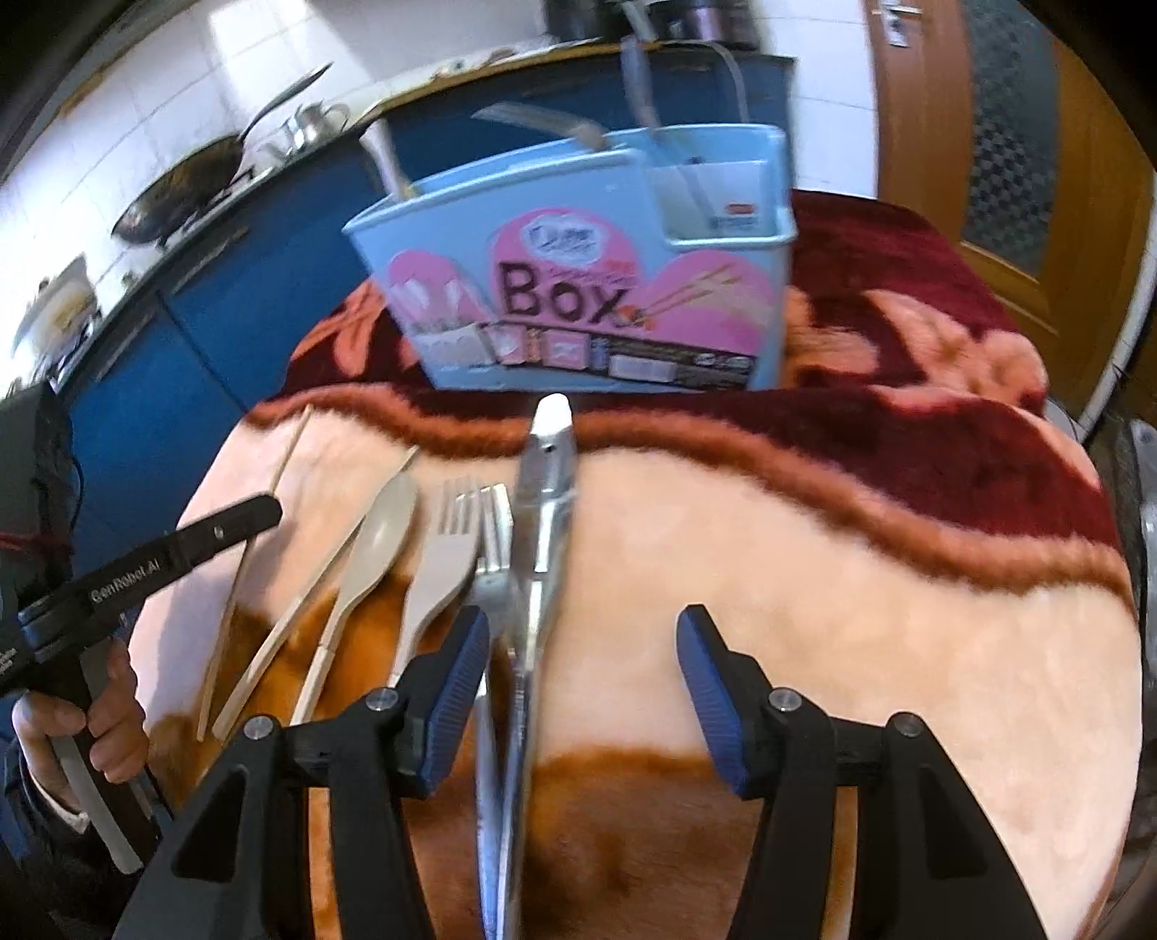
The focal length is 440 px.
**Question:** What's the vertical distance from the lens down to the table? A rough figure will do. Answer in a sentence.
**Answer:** The camera is at 13 cm.

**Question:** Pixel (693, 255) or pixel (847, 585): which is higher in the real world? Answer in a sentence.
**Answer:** It's pixel (693, 255).

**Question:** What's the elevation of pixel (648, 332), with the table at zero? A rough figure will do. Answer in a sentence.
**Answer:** Its height is 3 cm.

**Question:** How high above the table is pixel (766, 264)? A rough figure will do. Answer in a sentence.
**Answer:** Its height is 6 cm.

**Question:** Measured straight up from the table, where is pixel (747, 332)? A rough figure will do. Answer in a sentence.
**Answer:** It's 3 cm up.

